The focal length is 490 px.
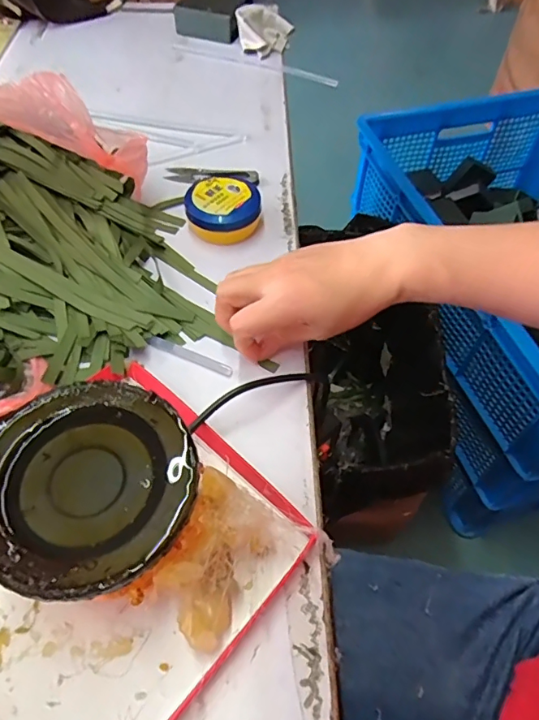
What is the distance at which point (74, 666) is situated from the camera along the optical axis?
269mm

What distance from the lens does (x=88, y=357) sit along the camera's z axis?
399 mm

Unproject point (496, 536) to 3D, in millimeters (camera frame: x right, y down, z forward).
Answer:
(521, 405, 1100)

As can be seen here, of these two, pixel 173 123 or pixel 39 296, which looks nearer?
pixel 39 296

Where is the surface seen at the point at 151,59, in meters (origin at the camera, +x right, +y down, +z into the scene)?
(-0.164, -0.419, 0.692)

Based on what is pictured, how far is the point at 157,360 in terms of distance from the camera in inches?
15.76

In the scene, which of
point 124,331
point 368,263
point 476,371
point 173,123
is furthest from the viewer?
point 476,371

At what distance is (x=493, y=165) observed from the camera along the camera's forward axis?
1.191 m

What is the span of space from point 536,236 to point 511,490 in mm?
642

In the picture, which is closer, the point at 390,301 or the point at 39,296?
the point at 390,301

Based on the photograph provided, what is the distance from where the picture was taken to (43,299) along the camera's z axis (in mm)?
413

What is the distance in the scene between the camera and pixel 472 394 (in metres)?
0.871

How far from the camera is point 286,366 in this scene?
39.9cm

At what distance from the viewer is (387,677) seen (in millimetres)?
367

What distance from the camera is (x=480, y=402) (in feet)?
2.788

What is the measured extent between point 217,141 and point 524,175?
939 mm

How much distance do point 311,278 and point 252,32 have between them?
543 mm

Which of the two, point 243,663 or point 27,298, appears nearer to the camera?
point 243,663

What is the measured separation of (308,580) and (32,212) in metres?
0.399

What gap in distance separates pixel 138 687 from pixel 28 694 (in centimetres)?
5.8

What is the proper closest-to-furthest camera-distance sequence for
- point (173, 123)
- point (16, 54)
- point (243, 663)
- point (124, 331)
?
point (243, 663), point (124, 331), point (173, 123), point (16, 54)

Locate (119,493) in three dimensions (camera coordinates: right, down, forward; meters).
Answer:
(-0.081, 0.072, 0.261)

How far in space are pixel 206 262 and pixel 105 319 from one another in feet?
0.369
